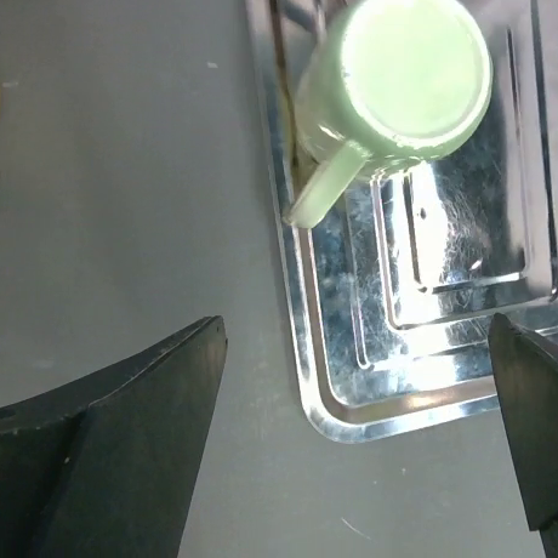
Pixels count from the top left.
1. Is the handle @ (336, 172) small enough across to fit between gripper fingers set to 3.8 centimeters?
yes
2. Express, in the camera's frame, the shift needed to bring the handle @ (336, 172) to the location of the green mug @ (396, 90): left/right, up/down, forward/back. (in centimeters)
2.7 right, 3.2 up, 2.2 back
